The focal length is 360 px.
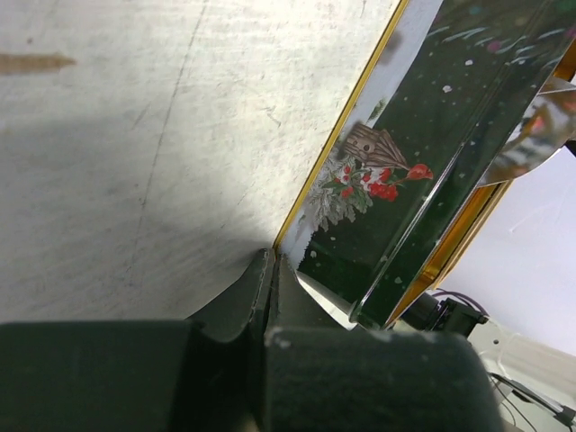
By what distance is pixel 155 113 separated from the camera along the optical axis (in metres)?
0.08

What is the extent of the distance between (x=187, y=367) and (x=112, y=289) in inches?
2.60

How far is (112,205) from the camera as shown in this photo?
3.14 inches

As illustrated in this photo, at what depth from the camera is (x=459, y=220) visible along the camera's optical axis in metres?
0.26

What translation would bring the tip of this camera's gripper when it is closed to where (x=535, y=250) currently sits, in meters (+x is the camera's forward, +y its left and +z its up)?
(0.575, -0.520, -0.046)

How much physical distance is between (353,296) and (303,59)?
82 mm

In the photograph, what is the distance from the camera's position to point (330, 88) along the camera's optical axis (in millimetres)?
122

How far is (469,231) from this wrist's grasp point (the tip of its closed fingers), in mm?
182

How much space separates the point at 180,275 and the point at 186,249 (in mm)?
10

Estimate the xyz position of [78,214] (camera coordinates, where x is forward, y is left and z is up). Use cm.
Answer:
(7.4, 4.4, 0.1)

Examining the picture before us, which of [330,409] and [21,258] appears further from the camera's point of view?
[21,258]

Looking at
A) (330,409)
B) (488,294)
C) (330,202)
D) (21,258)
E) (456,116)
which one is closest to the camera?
(330,409)

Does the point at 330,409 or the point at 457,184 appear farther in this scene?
the point at 457,184

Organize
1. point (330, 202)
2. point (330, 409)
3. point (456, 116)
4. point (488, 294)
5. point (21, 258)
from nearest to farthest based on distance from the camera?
1. point (330, 409)
2. point (21, 258)
3. point (456, 116)
4. point (330, 202)
5. point (488, 294)

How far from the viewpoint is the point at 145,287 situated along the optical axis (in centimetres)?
10.3

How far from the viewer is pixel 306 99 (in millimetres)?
115

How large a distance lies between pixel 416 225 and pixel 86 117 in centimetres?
10.0

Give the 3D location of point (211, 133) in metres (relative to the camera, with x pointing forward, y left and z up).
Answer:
(0.091, 0.019, 0.022)

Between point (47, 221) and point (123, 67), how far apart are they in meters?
0.03

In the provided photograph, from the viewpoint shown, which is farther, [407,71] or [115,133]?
[407,71]

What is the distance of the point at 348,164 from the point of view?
133 millimetres

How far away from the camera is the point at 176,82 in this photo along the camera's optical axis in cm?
7.5

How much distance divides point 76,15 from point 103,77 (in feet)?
0.03

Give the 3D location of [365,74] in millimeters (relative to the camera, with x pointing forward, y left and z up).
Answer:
(131, -30, 54)

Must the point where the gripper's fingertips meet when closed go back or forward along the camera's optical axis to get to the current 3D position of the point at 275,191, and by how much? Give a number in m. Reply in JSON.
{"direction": "back", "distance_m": 0.019}

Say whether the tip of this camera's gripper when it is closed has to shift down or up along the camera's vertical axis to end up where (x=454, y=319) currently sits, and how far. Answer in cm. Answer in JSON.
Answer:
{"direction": "down", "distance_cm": 13.4}

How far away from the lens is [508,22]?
0.11 meters
